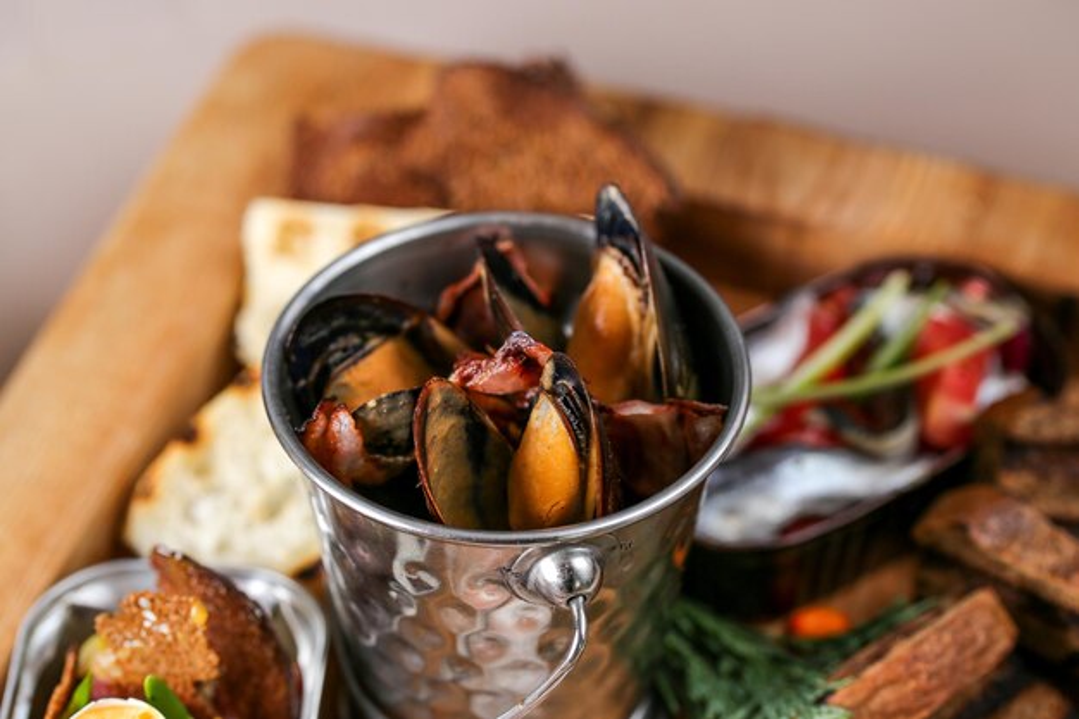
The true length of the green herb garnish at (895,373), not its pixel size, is 7.0 centimetres.
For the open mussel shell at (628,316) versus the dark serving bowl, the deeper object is the dark serving bowl.
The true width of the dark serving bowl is 6.8 centimetres.
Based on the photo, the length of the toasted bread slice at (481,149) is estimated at 10.1 centimetres.
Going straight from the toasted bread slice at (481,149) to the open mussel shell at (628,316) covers 14.9 centimetres.
